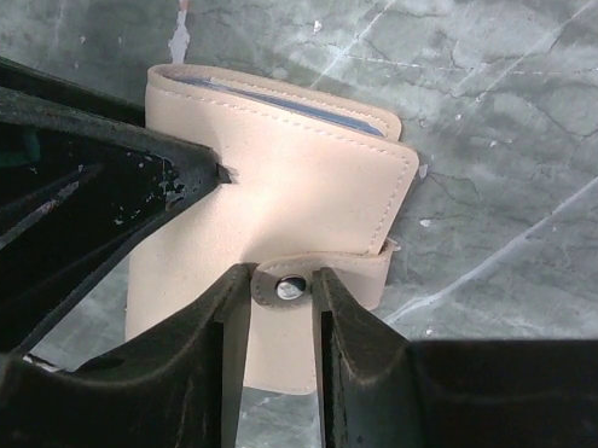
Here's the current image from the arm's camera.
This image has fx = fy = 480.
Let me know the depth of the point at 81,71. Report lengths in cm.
15.6
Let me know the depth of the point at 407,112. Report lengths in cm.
13.7
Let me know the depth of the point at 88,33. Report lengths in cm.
14.9
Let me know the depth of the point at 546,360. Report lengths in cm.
3.3
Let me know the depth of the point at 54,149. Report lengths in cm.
9.3
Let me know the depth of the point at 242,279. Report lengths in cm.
13.3
